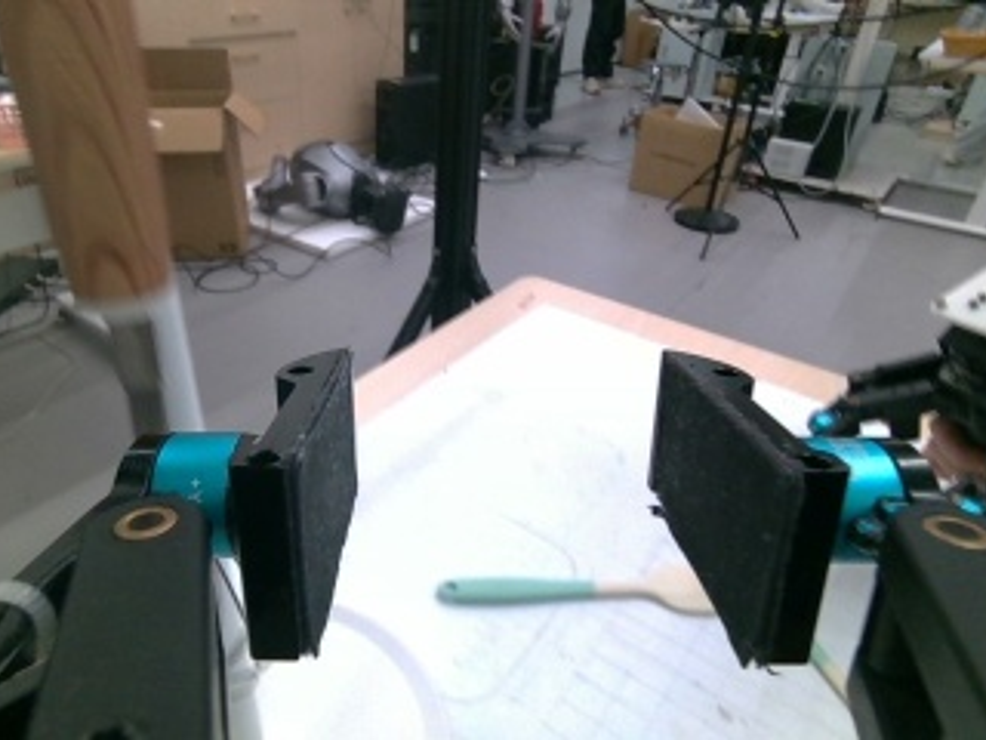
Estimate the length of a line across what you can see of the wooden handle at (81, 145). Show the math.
Actual span ≈ 2.9 cm
Opposite edges: (35, 157), (148, 129)
Apparent span = √((148 − 35)² + (157 − 129)²) = 116 px
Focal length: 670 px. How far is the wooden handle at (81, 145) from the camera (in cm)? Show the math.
Distance from the camera = focal length × actual span / apparent span = 670 × 2.9 / 116 = 16.8 cm
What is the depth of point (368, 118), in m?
3.366
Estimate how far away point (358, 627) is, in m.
0.403
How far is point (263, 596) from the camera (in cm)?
7.4
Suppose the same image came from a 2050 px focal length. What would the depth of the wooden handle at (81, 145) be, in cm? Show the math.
Distance from the camera = focal length × actual span / apparent span = 2050 × 2.9 / 116 = 51.2 cm
